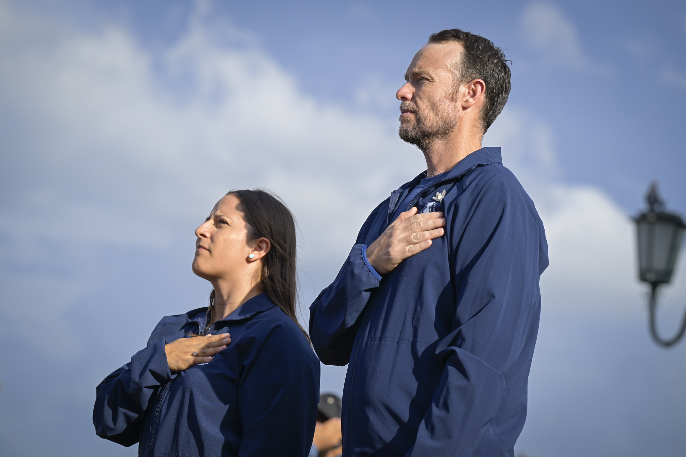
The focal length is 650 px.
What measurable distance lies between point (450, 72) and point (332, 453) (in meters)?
3.43

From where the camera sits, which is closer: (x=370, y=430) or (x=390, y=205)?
(x=370, y=430)

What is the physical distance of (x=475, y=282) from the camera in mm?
2158

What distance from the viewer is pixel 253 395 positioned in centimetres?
304

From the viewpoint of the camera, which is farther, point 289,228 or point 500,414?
point 289,228

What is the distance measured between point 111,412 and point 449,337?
203 centimetres

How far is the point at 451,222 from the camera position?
7.92ft

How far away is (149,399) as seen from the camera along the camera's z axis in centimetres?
329

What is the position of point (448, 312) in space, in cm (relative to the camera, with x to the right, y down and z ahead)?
(37, 29, 228)

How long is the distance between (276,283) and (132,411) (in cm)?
100

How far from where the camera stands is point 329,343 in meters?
2.65

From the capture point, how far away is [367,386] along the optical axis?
2225mm

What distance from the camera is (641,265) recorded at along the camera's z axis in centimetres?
520

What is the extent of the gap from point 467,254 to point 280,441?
131 centimetres

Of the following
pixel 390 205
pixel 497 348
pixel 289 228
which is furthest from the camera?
pixel 289 228

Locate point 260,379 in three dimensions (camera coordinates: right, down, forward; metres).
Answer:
(-0.39, 0.72, 3.07)

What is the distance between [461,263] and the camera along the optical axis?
230 cm

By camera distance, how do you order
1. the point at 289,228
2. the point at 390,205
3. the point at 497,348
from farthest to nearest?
the point at 289,228, the point at 390,205, the point at 497,348

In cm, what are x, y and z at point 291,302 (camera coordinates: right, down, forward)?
(-29, 42, 368)

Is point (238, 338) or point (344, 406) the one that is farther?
point (238, 338)

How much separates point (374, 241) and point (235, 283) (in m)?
1.31

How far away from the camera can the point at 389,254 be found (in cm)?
241

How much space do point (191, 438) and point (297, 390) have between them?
53 centimetres
